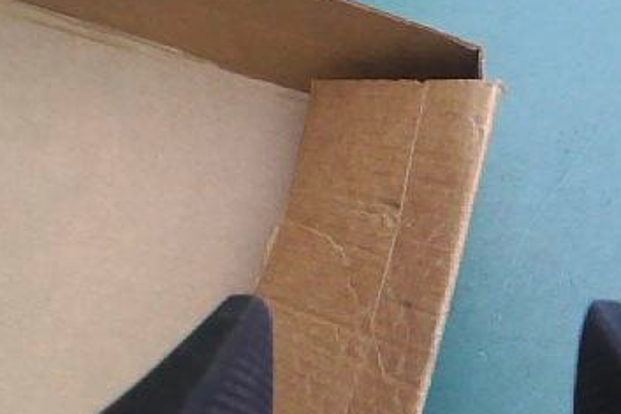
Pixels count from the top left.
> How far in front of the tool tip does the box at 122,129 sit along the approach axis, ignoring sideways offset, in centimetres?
roughly 23.6 cm
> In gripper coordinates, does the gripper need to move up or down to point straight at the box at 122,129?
down
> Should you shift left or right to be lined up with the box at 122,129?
left
